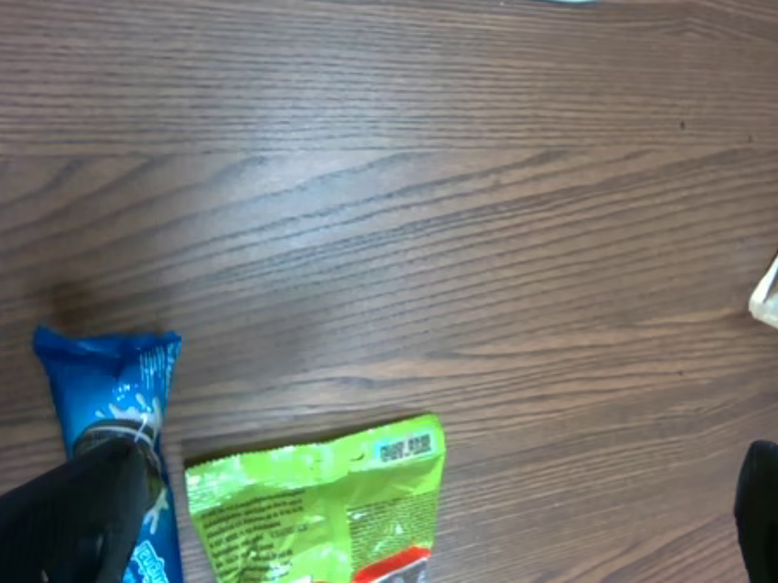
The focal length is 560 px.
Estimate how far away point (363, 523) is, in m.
0.306
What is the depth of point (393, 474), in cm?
32.9
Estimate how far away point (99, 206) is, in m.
0.271
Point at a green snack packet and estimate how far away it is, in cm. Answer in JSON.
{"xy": [313, 512], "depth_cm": 29.8}
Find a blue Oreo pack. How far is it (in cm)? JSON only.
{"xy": [109, 372], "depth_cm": 24.9}
